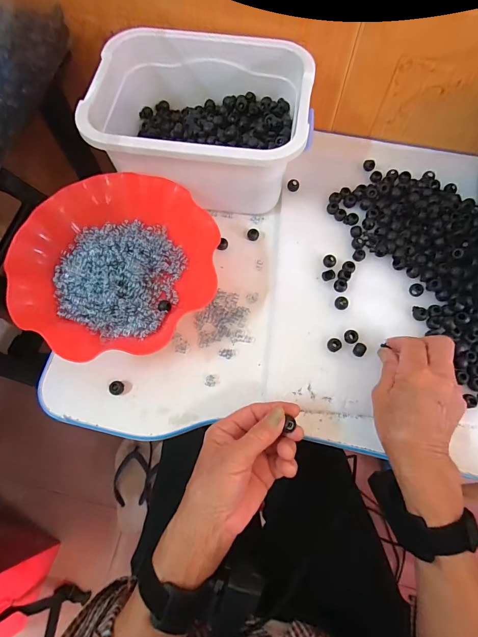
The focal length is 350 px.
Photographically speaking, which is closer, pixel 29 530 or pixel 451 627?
pixel 451 627

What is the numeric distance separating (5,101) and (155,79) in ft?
0.650

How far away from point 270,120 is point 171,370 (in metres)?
0.338

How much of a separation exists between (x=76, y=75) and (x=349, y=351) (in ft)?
1.755

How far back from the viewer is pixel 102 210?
450mm

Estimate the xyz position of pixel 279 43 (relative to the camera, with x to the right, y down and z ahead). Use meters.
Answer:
(0.047, -0.323, 0.407)

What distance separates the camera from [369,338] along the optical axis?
15.58 inches

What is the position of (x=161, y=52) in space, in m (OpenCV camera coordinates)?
(-0.096, -0.330, 0.432)

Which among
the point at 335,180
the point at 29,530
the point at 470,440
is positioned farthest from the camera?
the point at 29,530

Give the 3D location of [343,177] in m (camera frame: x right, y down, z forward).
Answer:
(0.143, -0.192, 0.473)

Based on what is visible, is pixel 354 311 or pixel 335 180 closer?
pixel 354 311

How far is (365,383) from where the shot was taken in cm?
38.2

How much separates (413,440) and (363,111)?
1.451 feet

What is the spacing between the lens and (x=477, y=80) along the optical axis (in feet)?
1.397

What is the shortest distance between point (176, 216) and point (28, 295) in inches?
7.89

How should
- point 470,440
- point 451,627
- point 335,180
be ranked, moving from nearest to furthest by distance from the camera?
point 451,627, point 470,440, point 335,180

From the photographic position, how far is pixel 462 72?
422 millimetres

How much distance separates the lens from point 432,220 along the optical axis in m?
0.427

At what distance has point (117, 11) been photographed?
0.439 m

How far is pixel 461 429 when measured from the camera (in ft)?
1.234

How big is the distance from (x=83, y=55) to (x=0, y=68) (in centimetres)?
14.7

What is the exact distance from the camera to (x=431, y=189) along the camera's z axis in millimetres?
450

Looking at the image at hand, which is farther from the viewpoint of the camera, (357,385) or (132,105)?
(132,105)
